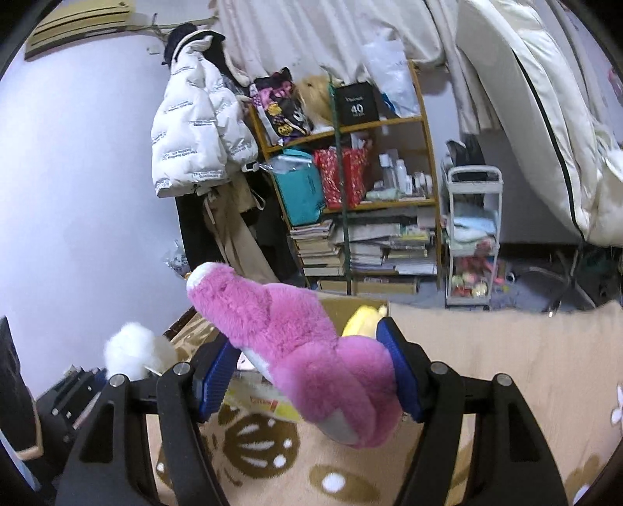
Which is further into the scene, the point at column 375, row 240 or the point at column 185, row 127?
the point at column 375, row 240

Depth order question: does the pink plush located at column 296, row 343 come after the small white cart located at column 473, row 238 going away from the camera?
no

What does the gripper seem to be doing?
It seems to be picking up or moving a soft toy held between its two fingers.

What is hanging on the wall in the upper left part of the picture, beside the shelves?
It is a white puffy jacket with lines of dark lettering on it.

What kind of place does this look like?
It looks like a lived-in room with shelves, hanging clothes and a patterned beige blanket in front.

